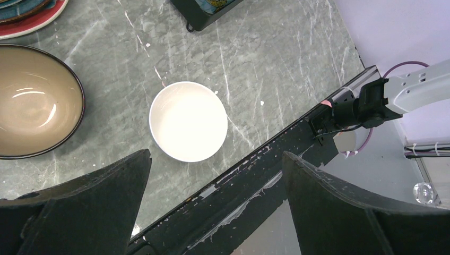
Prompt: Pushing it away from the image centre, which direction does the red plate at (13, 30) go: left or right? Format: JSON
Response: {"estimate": "left"}

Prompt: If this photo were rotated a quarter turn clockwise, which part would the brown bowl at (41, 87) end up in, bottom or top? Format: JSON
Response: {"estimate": "top"}

